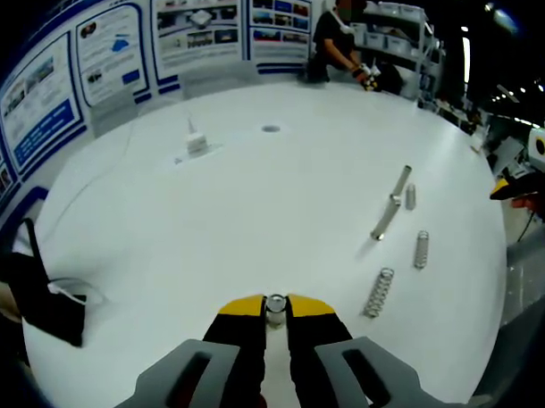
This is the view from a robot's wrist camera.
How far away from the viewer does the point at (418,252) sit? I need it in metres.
0.170 metres

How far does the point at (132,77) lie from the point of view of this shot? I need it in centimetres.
108.5 centimetres

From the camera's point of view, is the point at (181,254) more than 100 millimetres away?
yep

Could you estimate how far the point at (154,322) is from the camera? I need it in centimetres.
12.6 centimetres

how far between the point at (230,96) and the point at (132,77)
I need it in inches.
54.5 inches

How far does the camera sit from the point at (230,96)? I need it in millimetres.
687 millimetres

